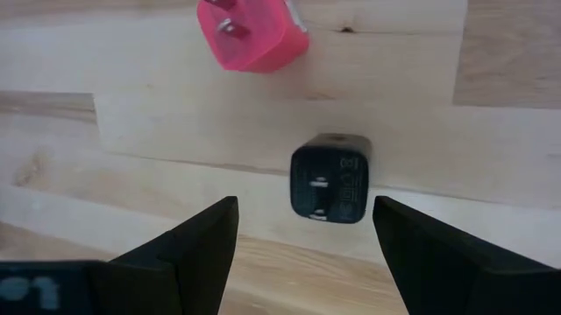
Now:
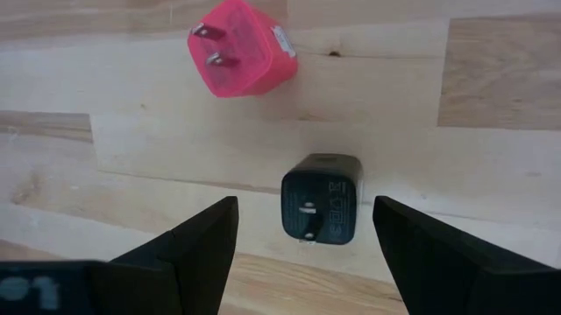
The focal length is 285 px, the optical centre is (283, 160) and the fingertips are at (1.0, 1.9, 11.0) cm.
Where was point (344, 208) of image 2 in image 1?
[355, 185]
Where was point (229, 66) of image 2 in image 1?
[239, 36]
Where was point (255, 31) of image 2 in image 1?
[267, 0]
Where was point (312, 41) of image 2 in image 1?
[324, 17]
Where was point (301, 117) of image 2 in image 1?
[311, 96]
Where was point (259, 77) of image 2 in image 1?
[270, 48]
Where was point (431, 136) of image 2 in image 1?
[445, 115]
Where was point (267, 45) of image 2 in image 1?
[279, 14]
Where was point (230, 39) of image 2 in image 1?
[241, 8]
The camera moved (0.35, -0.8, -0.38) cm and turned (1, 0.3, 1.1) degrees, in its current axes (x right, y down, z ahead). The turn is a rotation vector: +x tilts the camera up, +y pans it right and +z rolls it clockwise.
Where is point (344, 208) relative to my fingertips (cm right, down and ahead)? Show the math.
In image 1: (355, 185)
Lens distortion: small
Without the rotation = (355, 185) rotated by (-1, -0.3, -1.1) degrees = (354, 189)
Parallax in y = 189 − 208 = -19 px
Pixels from centre = 189 − 160 = 29 px
Depth = (focal length × move down − pixels from centre × move ahead) / parallax = (285 × (-0.8) − 29 × (-0.38)) / (-19) = (-228 − (-11.02)) / (-19) = -216.98 / (-19) = 11.4 cm
Right of the camera = (x − centre x) × depth / focal length = (344 − 283) × 11.4 / 285 = 2.4 cm
Down from the camera = (y − centre y) × depth / focal length = (208 − 160) × 11.4 / 285 = 1.9 cm
Offset = (right, down, depth) − fingertips = (2.4, 1.9, 11.4) − (1.0, 1.9, 11.0) = (1.4, 0.0, 0.4) cm
Between the fingers? yes
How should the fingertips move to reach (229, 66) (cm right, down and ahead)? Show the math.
In image 1: (239, 36)
Lens distortion: small
Without the rotation = (239, 36) rotated by (-1, -0.3, -1.1) degrees = (235, 43)
Parallax in y = 43 − 66 = -23 px
Pixels from centre = 43 − 160 = -117 px
Depth = (focal length × move down − pixels from centre × move ahead) / parallax = (285 × (-0.8) − (-117) × (-0.38)) / (-23) = (-228 − 44.46) / (-23) = -272.46 / (-23) = 11.8 cm
Right of the camera = (x − centre x) × depth / focal length = (229 − 283) × 11.8 / 285 = -2.2 cm
Down from the camera = (y − centre y) × depth / focal length = (66 − 160) × 11.8 / 285 = -3.9 cm
Offset = (right, down, depth) − fingertips = (-2.2, -3.9, 11.8) − (1.0, 1.9, 11.0) = (-3.2, -5.8, 0.8) cm
Between the fingers? no
